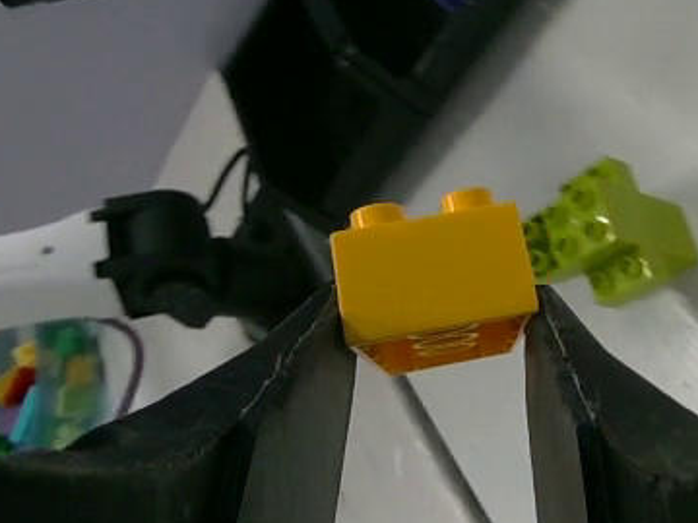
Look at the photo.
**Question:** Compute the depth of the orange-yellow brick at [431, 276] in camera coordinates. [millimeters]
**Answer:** Approximately 121 mm

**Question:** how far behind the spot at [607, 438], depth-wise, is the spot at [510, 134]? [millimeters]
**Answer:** Approximately 399 mm

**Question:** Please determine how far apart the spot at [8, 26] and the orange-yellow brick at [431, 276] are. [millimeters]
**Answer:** Approximately 725 mm

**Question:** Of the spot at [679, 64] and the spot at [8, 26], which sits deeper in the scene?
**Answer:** The spot at [8, 26]

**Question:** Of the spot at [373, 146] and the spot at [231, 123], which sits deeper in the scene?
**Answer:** The spot at [231, 123]

